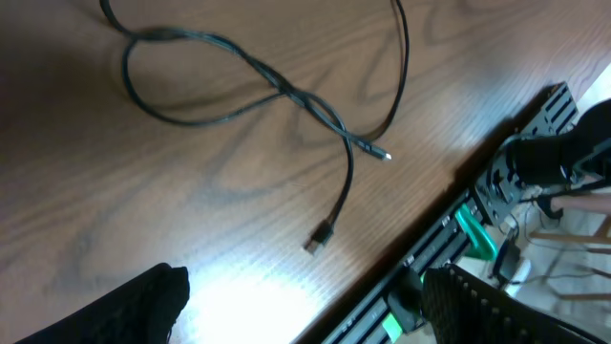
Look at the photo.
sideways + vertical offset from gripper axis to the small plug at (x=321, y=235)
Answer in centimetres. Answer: Right: 1.4 centimetres; down: 11.9 centimetres.
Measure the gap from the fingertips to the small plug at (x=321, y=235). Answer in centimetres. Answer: 21.5 centimetres.
